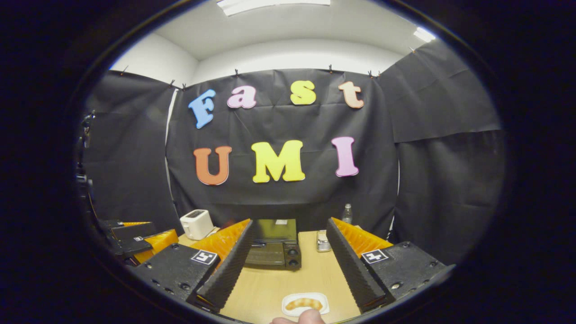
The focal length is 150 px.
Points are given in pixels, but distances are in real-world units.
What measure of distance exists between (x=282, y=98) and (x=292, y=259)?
3.691ft

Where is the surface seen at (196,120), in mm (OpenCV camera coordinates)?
(-736, -411, 915)

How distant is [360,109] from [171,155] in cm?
155.6

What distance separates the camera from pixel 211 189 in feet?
3.052

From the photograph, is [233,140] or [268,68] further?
[268,68]

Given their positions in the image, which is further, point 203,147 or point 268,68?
point 268,68

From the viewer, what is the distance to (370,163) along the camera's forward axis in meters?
0.939

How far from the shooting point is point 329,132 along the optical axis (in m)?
0.967

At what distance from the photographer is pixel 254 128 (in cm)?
98.4

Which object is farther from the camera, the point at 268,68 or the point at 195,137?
the point at 268,68

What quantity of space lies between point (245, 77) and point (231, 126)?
532 mm

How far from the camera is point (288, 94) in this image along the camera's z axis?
0.985 meters

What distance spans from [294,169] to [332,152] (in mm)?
297

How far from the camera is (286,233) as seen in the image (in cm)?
50.7

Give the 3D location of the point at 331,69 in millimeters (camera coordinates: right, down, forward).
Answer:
(399, -1030, 1016)

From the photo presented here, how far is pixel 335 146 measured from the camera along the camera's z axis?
0.948 metres

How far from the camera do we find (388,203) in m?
0.901
